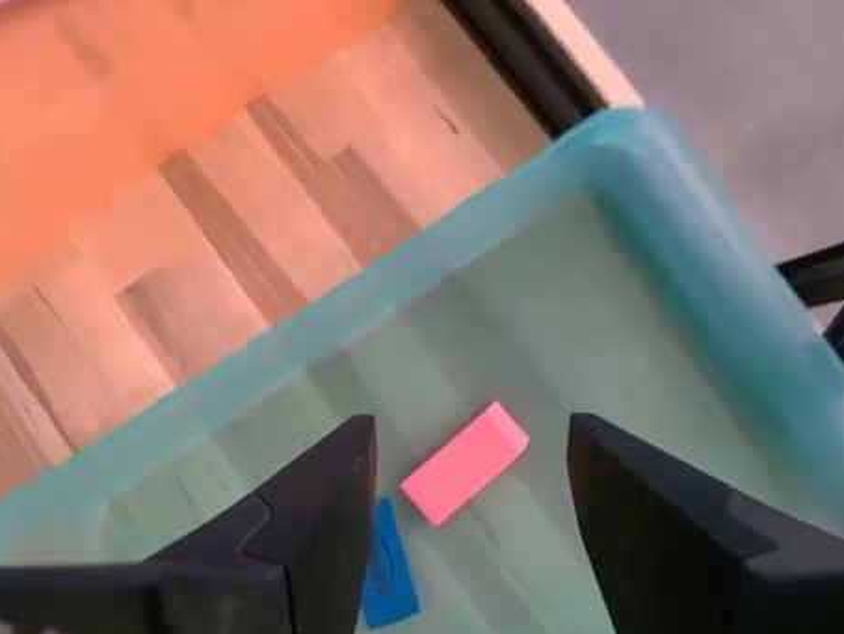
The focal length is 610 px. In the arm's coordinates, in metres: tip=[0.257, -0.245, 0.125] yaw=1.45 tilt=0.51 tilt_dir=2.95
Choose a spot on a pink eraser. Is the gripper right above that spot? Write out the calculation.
Pink eraser: at (463, 462)
Spot straight below the gripper: (437, 432)
Error right in the image ≈ 0.011 m
Error up in the image ≈ -0.012 m
Image right, in the arm's axes = (cos(yaw), sin(yaw)) = (cos(1.45), sin(1.45)) = (0.121, 0.993)
Image up, in the arm's axes = (-sin(yaw), cos(yaw)) = (-0.993, 0.121)
Move = error right * image right + error up * image up = 0.011 * (0.121, 0.993) + (-0.012) * (-0.993, 0.121) = (0.013, 0.009) m
Goal = tip + move = (0.257, -0.245) + (0.013, 0.009) = (0.270, -0.236) m
Distance to move = sqrt(0.013^2 + 0.009^2) = 0.016 m
Lined up (within 0.02 m)? 0.016 < 0.02, so yes
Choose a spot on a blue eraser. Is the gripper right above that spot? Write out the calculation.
Blue eraser: at (389, 564)
Spot straight below the gripper: (437, 432)
Error right in the image ≈ -0.018 m
Error up in the image ≈ -0.049 m
Image right, in the arm's axes = (cos(yaw), sin(yaw)) = (cos(1.45), sin(1.45)) = (0.121, 0.993)
Image up, in the arm's axes = (-sin(yaw), cos(yaw)) = (-0.993, 0.121)
Move = error right * image right + error up * image up = -0.018 * (0.121, 0.993) + (-0.049) * (-0.993, 0.121) = (0.046, -0.024) m
Goal = tip + move = (0.257, -0.245) + (0.046, -0.024) = (0.303, -0.269) m
Distance to move = sqrt(0.046^2 + (-0.024)^2) = 0.052 m
Lined up (within 0.02 m)? 0.052 >= 0.02, so no
